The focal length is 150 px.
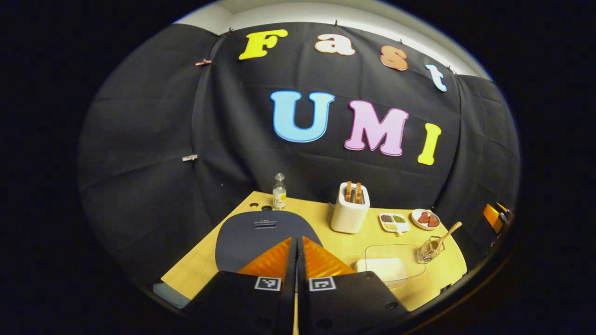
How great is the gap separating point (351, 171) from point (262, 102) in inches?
25.95

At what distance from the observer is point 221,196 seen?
922 mm

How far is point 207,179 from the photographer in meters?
0.859

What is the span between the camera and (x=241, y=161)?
32.82 inches

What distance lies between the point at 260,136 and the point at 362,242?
2.545 feet

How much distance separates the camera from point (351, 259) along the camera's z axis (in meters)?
0.412

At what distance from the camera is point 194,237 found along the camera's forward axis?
78.1 cm

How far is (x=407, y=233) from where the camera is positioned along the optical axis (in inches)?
19.82

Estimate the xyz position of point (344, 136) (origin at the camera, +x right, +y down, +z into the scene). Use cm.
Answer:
(23.7, -20.0, 73.1)

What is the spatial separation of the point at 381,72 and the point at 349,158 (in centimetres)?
62.3

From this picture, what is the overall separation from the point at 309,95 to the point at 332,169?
47.2cm

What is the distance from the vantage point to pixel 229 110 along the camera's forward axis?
0.738 m

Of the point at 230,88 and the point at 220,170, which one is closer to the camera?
the point at 230,88

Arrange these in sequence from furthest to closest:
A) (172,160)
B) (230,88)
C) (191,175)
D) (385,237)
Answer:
(191,175) → (230,88) → (172,160) → (385,237)

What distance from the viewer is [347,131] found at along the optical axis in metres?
0.722

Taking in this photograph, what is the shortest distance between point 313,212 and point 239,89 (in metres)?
0.894

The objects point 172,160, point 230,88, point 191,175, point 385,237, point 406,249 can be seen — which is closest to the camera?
point 406,249

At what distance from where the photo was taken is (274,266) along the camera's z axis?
0.086 m

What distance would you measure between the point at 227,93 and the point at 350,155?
0.826 meters

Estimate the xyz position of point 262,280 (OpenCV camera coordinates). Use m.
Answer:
(-0.021, 0.073, 0.063)

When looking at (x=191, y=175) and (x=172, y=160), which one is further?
(x=191, y=175)

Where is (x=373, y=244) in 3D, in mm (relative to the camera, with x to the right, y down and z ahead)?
(301, 339, 479)

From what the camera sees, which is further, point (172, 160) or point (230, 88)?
point (230, 88)
